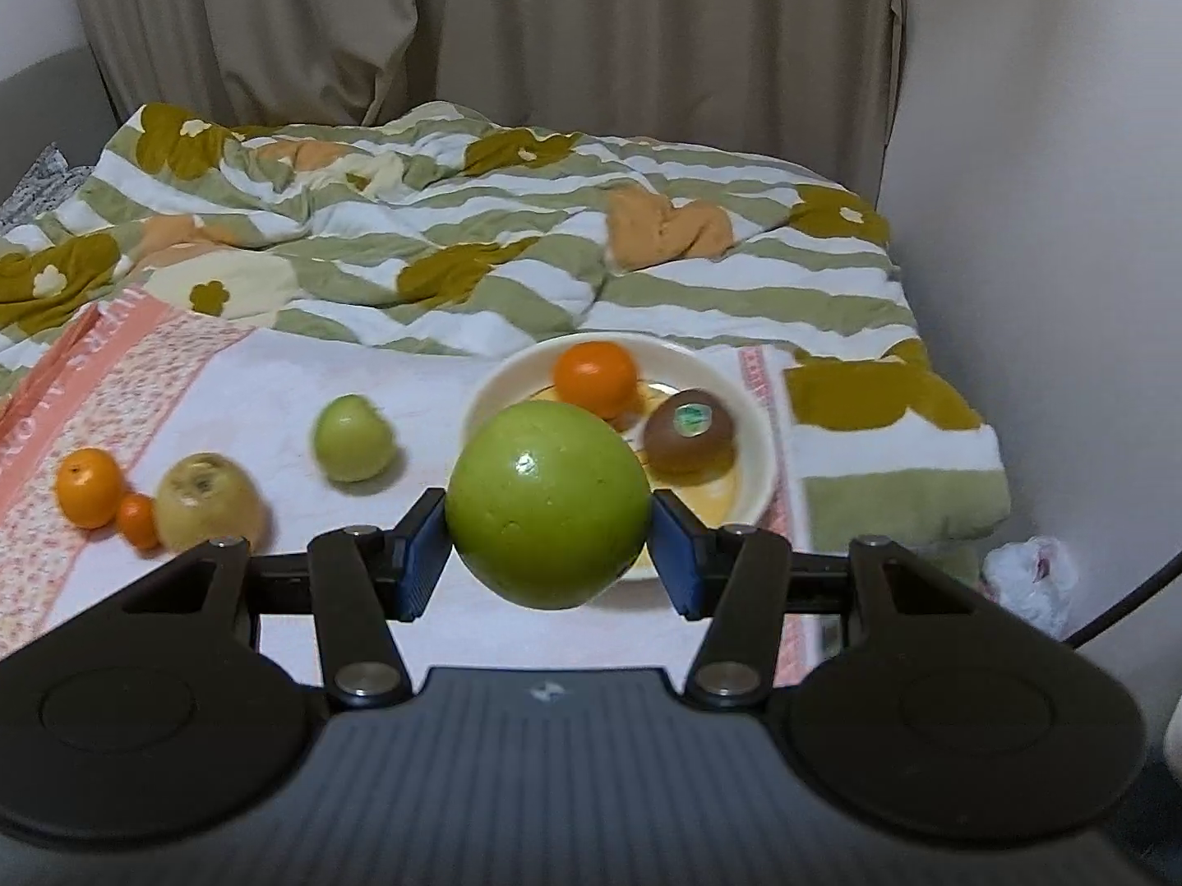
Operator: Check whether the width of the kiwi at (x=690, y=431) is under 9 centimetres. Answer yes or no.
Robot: yes
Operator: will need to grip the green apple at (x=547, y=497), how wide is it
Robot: Approximately 4.3 centimetres.
